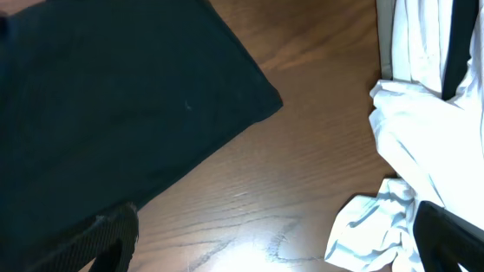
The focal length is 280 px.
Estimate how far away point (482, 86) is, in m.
0.29
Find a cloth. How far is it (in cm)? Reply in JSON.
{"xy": [465, 145], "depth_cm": 28.6}
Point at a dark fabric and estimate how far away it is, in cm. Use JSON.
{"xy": [135, 86], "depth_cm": 35.2}
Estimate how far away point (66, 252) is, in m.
0.06
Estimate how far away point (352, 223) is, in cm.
32.3
